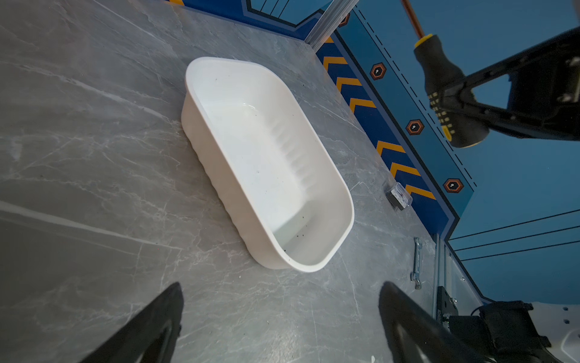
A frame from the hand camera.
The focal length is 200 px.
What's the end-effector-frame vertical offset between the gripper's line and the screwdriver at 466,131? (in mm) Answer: up by 41 mm
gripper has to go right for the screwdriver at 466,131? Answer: yes
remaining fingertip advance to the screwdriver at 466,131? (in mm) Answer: 116 mm
